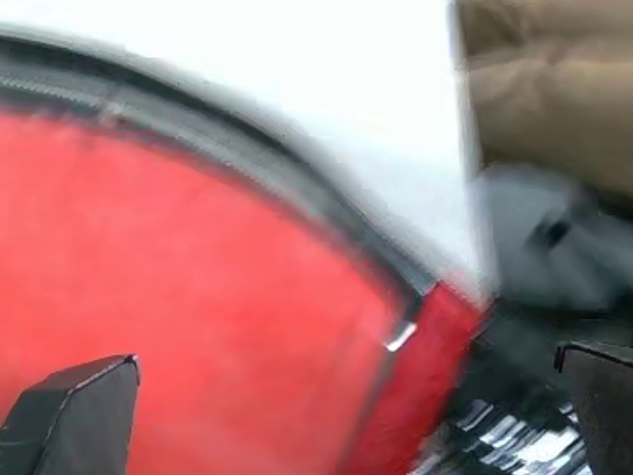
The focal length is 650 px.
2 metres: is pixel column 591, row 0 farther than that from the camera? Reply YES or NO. NO.
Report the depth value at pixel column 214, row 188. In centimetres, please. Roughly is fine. 17
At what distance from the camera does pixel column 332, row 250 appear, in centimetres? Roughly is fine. 16
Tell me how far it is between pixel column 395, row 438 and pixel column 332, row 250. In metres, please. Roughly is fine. 0.06
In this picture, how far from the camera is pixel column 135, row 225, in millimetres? 153
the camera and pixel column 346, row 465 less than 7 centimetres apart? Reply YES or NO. NO.
